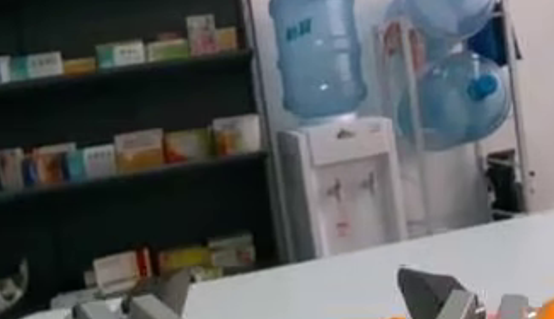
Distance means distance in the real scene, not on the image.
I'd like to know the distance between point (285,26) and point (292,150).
About 0.36 m.
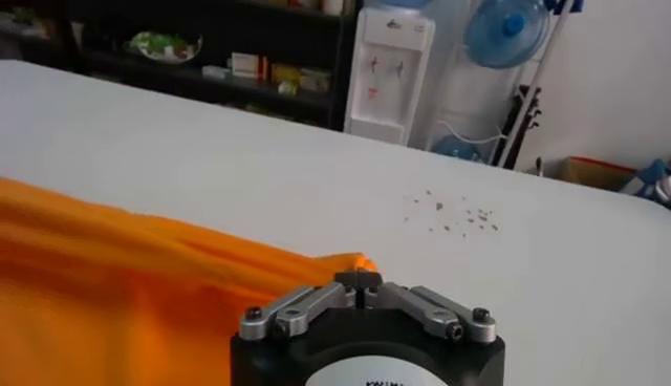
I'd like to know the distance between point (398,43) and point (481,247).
About 1.12 m.
